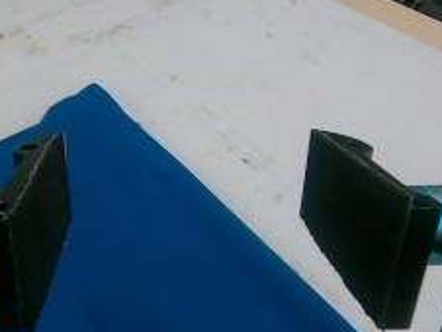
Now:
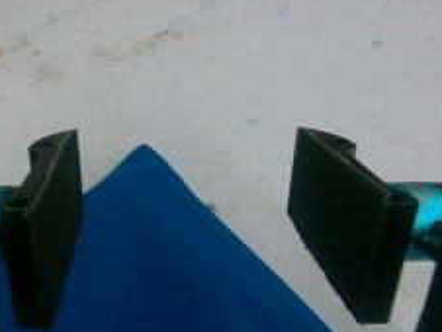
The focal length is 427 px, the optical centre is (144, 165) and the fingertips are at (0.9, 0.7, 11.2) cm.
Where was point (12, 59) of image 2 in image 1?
[11, 40]
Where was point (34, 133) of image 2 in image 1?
[24, 83]
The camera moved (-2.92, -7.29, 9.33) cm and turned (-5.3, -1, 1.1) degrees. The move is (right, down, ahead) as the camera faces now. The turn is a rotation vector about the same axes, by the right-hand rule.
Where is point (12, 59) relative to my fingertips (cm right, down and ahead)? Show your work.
Match in image 1: (11, 40)
Lens distortion: small
With the camera's turn undone = (11, 40) rotated by (5.3, 1, -1.1) degrees = (12, -1)
Disparity in y = -1 - 59 = -60 px
Pixels from centre = -1 - 165 = -166 px
Depth = (focal length × move down - pixels from centre × move ahead) / disparity = (427 × (-7.29) - (-166) × 9.33) / (-60) = (-3112.83 - (-1548.78)) / (-60) = -1564.05 / (-60) = 26.1 cm
Right of the camera = (x - centre x) × depth / focal length = (12 - 144) × 26.1 / 427 = -8.1 cm
Down from the camera = (y - centre y) × depth / focal length = (59 - 165) × 26.1 / 427 = -6.5 cm
From the fingertips = (right, down, depth) - fingertips = (-8.1, -6.5, 26.1) - (0.9, 0.7, 11.2) = (-9.0, -7.2, 14.9) cm
Between the fingers? no
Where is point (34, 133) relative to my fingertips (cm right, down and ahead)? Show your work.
Match in image 1: (24, 83)
Lens distortion: small
With the camera's turn undone = (24, 83) rotated by (5.3, 1, -1.1) degrees = (27, 44)
Disparity in y = 44 - 133 = -89 px
Pixels from centre = 44 - 165 = -121 px
Depth = (focal length × move down - pixels from centre × move ahead) / disparity = (427 × (-7.29) - (-121) × 9.33) / (-89) = (-3112.83 - (-1128.93)) / (-89) = -1983.9 / (-89) = 22.3 cm
Right of the camera = (x - centre x) × depth / focal length = (34 - 144) × 22.3 / 427 = -5.7 cm
Down from the camera = (y - centre y) × depth / focal length = (133 - 165) × 22.3 / 427 = -1.7 cm
From the fingertips = (right, down, depth) - fingertips = (-5.7, -1.7, 22.3) - (0.9, 0.7, 11.2) = (-6.6, -2.4, 11.1) cm
Between the fingers? no
